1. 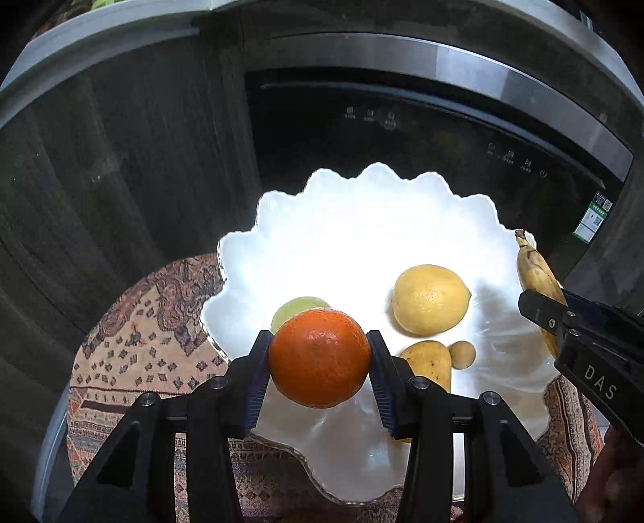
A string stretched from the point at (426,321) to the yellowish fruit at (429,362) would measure 30 millimetres.
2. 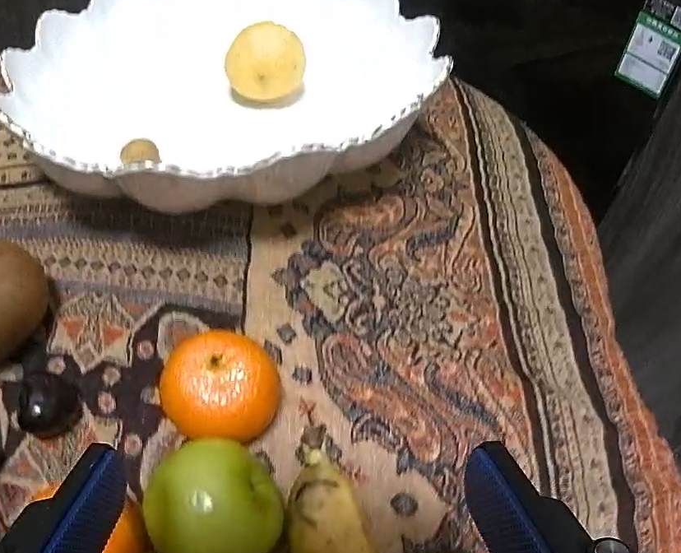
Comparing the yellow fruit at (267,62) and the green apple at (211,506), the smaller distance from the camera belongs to the green apple.
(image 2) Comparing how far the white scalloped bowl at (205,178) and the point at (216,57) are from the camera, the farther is the point at (216,57).
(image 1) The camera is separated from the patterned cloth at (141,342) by 195 millimetres.
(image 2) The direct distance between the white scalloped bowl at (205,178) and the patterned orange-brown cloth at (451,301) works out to 134 millimetres.
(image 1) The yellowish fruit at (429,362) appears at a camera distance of 145 millimetres.
